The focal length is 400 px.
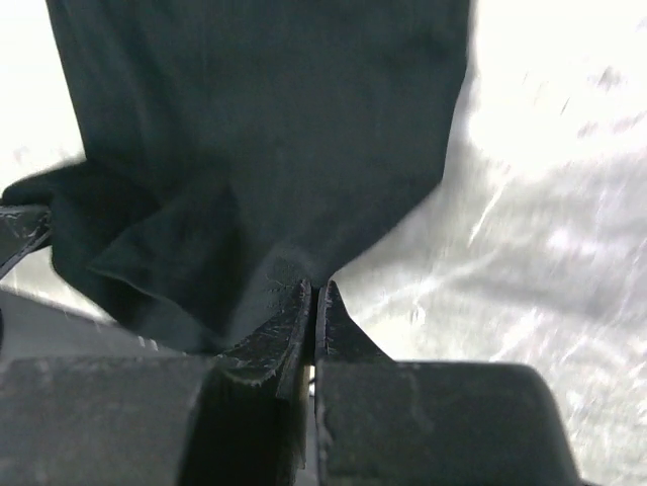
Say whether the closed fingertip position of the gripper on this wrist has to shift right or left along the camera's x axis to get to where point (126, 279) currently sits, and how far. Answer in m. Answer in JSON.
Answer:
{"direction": "left", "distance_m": 0.101}

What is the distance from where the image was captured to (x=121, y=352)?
30.0cm

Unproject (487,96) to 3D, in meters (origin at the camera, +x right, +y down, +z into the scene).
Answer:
(0.070, -0.065, 0.178)

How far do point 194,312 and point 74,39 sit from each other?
0.586 feet

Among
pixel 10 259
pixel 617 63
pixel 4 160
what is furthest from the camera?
pixel 4 160

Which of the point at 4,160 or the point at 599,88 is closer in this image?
the point at 599,88

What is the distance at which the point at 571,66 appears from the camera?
0.165 metres

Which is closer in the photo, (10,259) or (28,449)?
(28,449)

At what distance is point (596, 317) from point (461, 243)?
73 mm

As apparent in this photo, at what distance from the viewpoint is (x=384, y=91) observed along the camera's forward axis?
0.620 ft

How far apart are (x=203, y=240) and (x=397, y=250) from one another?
0.112 m

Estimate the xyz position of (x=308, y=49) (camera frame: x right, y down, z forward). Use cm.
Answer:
(-1.1, -9.4, 19.5)

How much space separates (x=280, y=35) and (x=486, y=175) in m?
0.122

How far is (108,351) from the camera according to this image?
0.305 m

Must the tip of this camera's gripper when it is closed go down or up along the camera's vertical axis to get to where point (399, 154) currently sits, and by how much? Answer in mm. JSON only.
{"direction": "up", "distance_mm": 61}

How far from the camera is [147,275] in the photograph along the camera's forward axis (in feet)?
0.698

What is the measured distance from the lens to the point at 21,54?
0.825 feet

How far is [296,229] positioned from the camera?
22.0 cm

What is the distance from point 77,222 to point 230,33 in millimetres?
126

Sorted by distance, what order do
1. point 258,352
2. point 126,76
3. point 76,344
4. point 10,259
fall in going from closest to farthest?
point 258,352
point 10,259
point 126,76
point 76,344

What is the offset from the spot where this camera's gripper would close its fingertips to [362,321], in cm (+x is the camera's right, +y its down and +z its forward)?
(2.3, 2.8, 8.1)

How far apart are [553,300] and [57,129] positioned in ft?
1.035

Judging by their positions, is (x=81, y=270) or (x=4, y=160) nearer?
(x=81, y=270)

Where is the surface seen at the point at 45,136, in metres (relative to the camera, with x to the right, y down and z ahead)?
(-0.192, -0.070, 0.265)

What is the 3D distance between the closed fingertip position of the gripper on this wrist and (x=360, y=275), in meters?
0.076

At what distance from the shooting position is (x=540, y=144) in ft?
0.580

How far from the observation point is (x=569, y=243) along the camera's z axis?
0.184 metres
